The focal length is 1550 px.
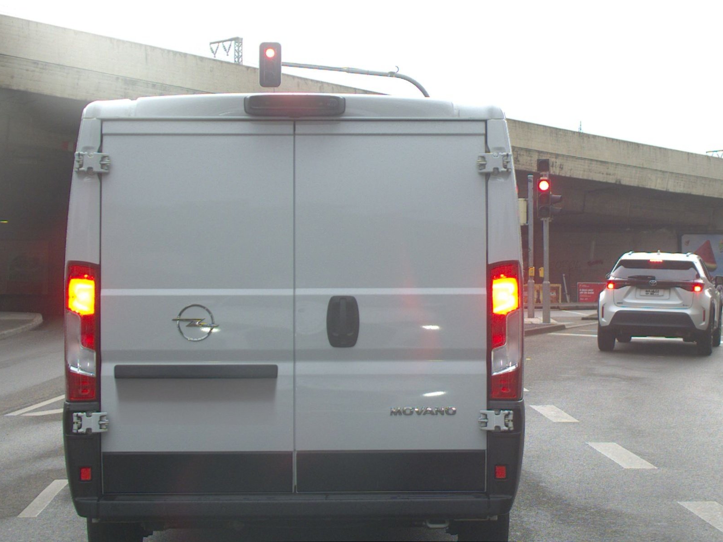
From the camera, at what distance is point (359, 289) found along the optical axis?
669 centimetres

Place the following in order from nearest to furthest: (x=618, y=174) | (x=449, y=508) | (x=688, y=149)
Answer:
1. (x=449, y=508)
2. (x=618, y=174)
3. (x=688, y=149)

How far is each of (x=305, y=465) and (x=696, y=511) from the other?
3.62 meters

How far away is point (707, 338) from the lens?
23.6 metres

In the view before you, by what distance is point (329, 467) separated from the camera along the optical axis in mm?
6691

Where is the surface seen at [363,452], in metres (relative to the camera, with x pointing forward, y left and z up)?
(6.70, -0.01, -0.78)

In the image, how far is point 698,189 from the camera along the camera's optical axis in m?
64.3

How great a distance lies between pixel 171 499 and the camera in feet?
21.6

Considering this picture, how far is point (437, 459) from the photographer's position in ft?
21.9

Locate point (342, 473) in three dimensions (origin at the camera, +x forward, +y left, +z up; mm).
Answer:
(6740, 84, -876)

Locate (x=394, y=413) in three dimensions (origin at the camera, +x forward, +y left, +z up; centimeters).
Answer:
(669, -14, -61)

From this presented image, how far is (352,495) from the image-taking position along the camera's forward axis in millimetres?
6700

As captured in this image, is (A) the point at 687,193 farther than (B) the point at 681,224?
No

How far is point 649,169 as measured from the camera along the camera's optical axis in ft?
200

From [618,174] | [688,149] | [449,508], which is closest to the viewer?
[449,508]

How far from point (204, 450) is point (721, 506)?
406cm

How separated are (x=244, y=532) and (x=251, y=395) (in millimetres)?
1110

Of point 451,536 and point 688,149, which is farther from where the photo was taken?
point 688,149

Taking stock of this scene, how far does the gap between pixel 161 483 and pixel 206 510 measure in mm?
224

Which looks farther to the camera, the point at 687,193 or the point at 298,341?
the point at 687,193

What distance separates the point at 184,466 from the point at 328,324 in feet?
2.81

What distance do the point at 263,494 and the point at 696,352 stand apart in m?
18.3

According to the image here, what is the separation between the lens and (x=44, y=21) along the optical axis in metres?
38.0
